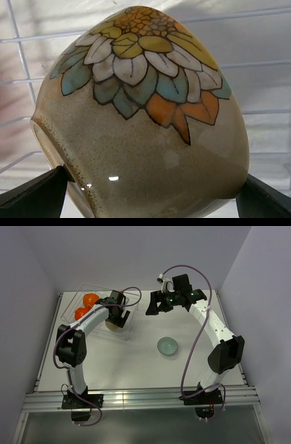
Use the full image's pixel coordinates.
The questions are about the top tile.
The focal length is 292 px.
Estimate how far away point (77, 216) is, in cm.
29.4
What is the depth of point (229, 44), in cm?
19.7
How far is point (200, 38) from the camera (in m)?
0.200
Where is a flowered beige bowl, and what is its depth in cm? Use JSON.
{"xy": [149, 162], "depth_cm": 10.3}
